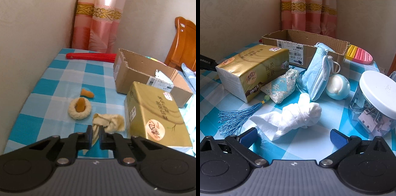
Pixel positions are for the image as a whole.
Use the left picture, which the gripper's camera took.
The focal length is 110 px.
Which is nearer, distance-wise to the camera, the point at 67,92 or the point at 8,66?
the point at 8,66

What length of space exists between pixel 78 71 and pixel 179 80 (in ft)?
1.07

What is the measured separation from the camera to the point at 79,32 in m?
0.49

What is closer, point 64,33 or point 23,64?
point 23,64

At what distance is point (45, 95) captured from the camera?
0.21 m

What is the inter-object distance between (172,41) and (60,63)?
1224 millimetres

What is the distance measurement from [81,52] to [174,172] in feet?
1.43

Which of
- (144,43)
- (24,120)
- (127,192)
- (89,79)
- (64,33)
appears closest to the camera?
(127,192)

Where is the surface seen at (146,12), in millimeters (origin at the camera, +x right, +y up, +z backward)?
(463, 817, -761)

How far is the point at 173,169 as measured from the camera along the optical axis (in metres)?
0.04

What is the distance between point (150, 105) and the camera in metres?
0.16

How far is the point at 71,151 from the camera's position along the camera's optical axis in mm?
70

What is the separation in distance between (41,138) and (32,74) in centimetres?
14.0

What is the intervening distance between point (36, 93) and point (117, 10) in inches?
21.00

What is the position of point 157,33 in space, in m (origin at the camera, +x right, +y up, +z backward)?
(0.604, 0.666, -0.889)

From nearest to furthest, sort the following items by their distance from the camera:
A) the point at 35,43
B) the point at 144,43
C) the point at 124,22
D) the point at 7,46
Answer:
the point at 7,46 < the point at 35,43 < the point at 124,22 < the point at 144,43

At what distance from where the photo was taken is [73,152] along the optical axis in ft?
0.23

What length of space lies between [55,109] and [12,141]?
0.324ft

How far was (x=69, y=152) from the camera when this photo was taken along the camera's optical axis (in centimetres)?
6.9

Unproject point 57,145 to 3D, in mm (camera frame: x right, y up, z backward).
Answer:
(-32, -37, -78)

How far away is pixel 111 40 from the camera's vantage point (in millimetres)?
550

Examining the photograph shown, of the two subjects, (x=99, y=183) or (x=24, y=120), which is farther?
(x=24, y=120)

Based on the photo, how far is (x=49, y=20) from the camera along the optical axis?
0.22 meters
